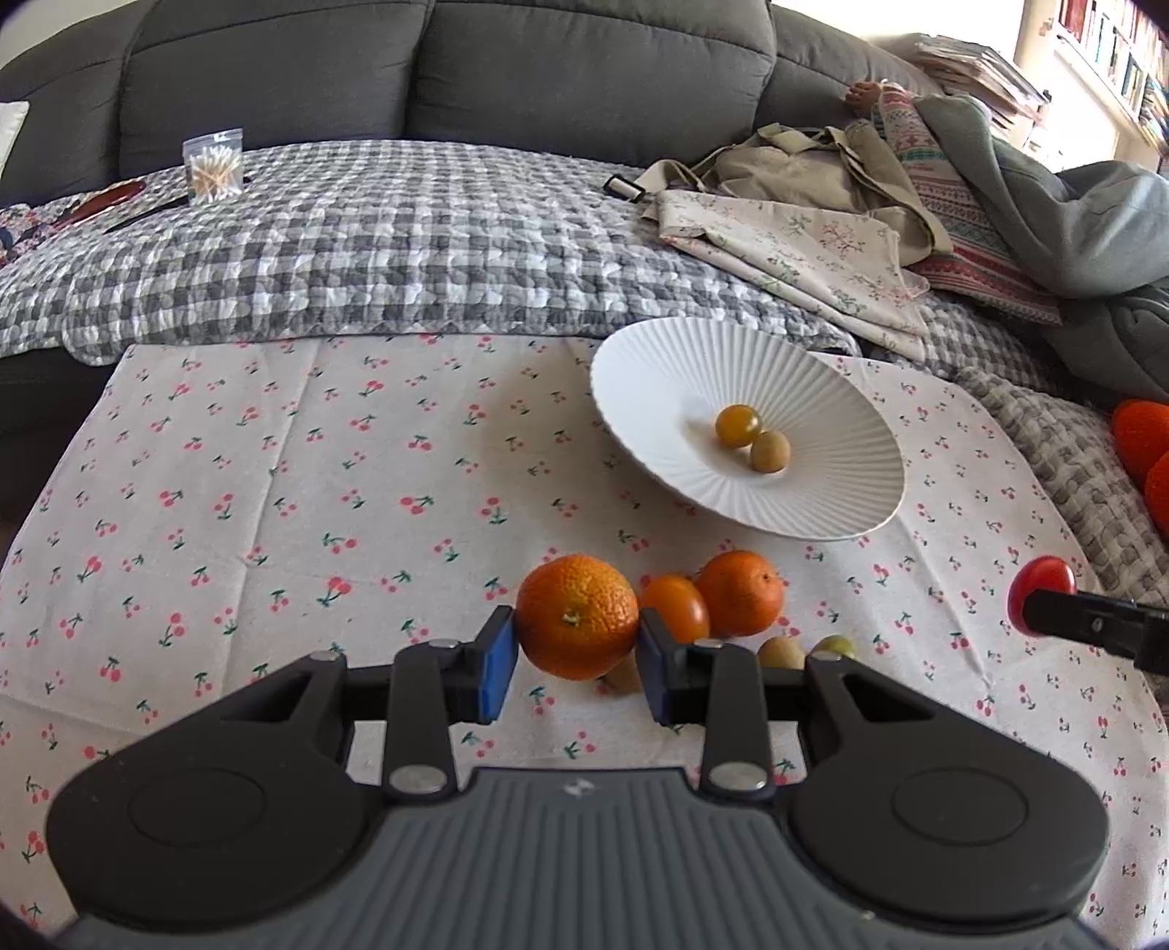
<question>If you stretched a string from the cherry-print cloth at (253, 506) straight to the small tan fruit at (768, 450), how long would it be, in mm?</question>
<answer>309</answer>
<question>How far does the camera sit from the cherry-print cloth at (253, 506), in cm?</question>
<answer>26.4</answer>
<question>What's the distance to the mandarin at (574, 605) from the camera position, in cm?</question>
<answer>13.8</answer>
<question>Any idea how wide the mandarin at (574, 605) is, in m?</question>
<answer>0.033</answer>
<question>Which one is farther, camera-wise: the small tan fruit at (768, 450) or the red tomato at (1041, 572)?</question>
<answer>small tan fruit</answer>
